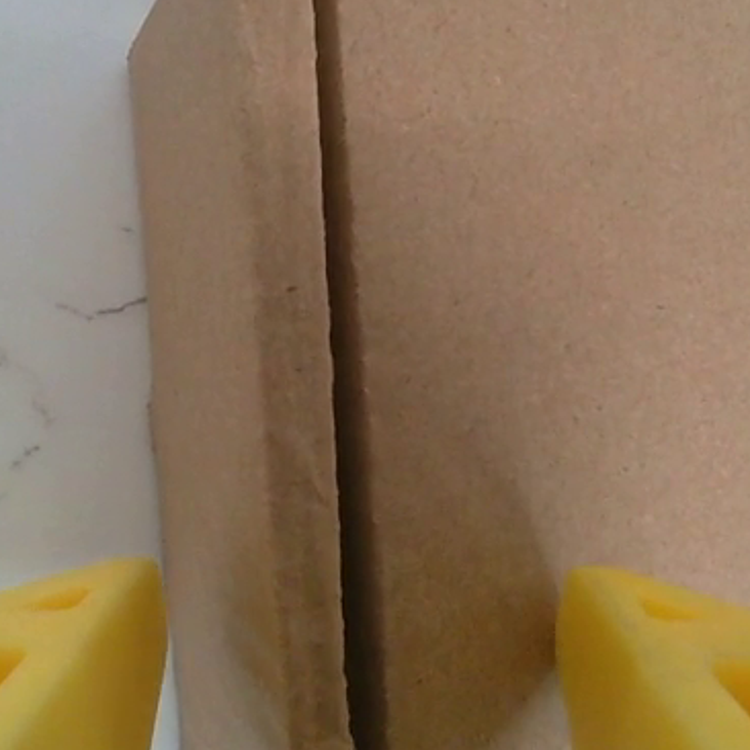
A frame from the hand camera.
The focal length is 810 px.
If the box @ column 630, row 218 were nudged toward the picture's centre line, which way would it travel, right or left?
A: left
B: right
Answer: A
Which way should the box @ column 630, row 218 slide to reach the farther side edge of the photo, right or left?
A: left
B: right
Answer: A
